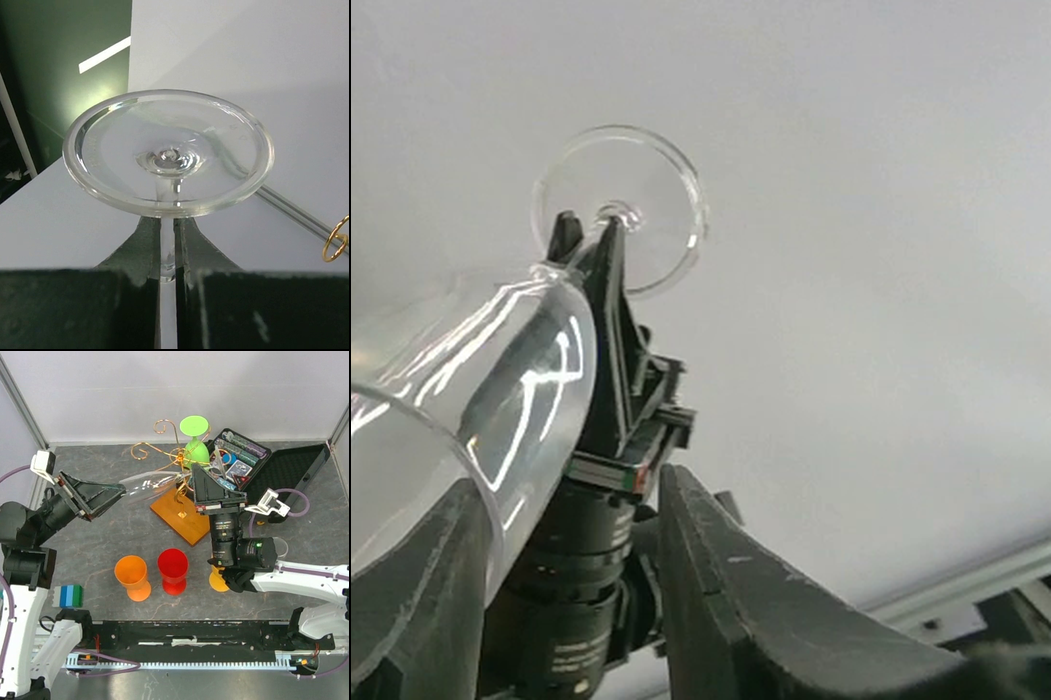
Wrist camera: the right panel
**Can you tell me which is farther away, pixel (759, 431) or the bowl at (426, 403)?**
pixel (759, 431)

**Depth to pixel (421, 662), please. Give it in cm.**
6.6

**What's the camera's distance to pixel (569, 601), in cm?**
33.2

**How far apart, point to point, are the bowl at (426, 403) and pixel (1003, 560), in cm?**
91.0

**How far away from the viewer does pixel (1003, 560) sit, in cm?**
93.7

